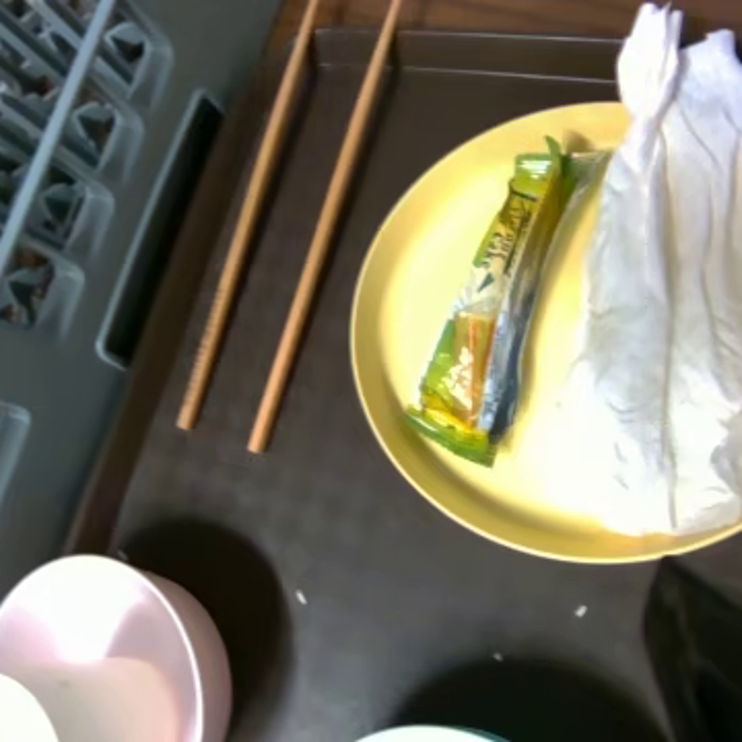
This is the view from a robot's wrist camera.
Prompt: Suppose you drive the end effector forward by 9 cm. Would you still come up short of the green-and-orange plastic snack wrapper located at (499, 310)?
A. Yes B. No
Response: A

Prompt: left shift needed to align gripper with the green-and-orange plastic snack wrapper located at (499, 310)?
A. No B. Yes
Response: A

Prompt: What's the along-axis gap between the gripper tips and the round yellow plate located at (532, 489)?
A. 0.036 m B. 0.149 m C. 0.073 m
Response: B

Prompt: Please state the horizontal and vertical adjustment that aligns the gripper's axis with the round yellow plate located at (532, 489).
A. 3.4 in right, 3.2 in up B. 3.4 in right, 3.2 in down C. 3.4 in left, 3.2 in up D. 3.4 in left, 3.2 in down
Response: B

